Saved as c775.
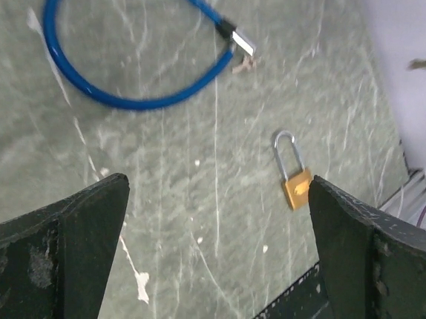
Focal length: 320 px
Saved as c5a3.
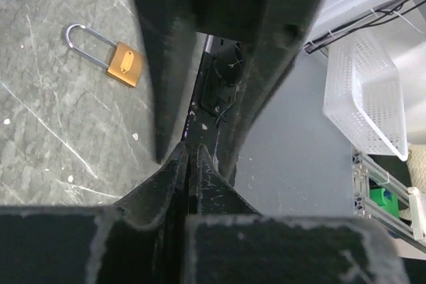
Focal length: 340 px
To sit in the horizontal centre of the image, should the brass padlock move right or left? right
